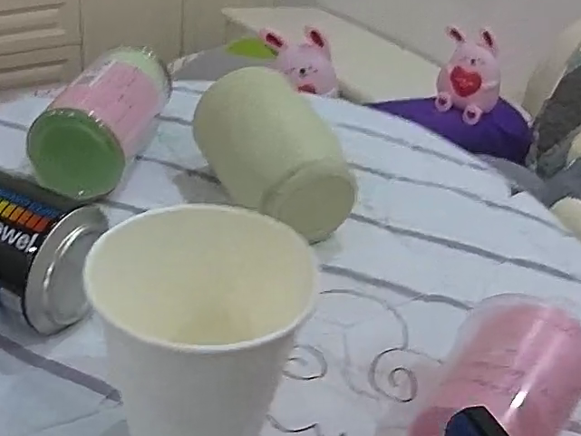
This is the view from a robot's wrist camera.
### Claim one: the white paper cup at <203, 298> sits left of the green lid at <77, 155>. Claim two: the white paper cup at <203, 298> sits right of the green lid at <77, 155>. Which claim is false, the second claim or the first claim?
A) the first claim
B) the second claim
A) the first claim

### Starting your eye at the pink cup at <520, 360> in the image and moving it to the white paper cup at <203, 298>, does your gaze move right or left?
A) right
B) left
B) left

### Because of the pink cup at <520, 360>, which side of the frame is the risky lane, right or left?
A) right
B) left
A) right

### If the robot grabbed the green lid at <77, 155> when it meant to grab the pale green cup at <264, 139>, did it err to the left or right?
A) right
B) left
B) left

